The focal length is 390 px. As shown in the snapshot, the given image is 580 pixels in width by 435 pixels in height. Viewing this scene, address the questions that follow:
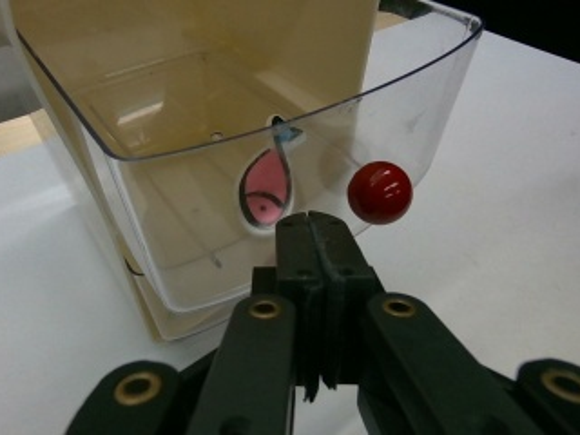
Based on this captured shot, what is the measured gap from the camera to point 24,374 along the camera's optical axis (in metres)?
0.200

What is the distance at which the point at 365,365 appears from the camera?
7.6 cm

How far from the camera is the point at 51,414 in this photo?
0.614 feet

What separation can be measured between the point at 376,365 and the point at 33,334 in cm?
22.1

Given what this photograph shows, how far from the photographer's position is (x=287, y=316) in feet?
0.228

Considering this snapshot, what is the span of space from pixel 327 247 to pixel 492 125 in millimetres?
362

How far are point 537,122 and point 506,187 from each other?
0.117 meters

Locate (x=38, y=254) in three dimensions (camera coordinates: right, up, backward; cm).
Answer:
(-16.9, -2.5, -25.6)

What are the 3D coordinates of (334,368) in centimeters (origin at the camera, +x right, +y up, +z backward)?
(0.9, -3.1, -8.0)

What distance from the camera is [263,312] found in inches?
2.85

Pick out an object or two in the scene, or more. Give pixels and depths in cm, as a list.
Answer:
- red knob [379,193]: 10.2 cm

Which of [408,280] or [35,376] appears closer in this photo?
[35,376]

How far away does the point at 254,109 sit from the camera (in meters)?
0.242

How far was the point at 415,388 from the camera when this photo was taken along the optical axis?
5.4 cm

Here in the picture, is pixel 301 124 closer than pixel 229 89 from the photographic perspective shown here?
Yes

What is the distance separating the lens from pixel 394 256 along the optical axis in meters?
0.268

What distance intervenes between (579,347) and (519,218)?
102 mm

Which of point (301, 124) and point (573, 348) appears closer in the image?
point (301, 124)
